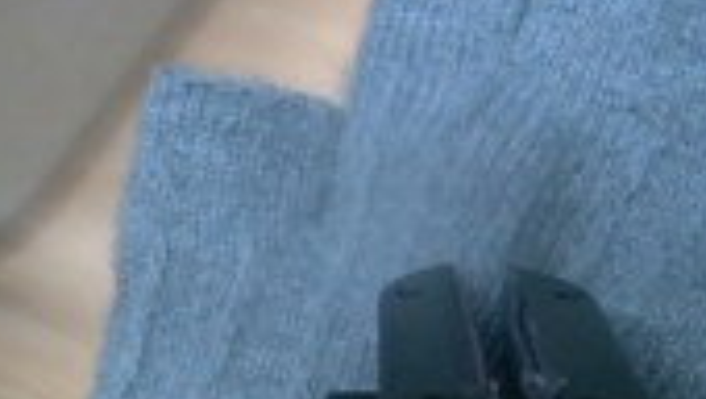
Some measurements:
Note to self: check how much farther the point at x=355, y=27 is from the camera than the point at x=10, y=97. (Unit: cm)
~3.8 centimetres
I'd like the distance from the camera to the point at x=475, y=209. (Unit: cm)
~10.7 centimetres
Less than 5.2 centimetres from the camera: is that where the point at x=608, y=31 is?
No
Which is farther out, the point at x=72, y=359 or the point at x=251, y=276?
The point at x=72, y=359
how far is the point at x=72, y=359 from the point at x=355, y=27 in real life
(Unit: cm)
~12.3 centimetres
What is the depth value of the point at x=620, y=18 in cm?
~11.5 centimetres
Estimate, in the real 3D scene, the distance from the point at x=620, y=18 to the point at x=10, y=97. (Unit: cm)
~16.7 centimetres
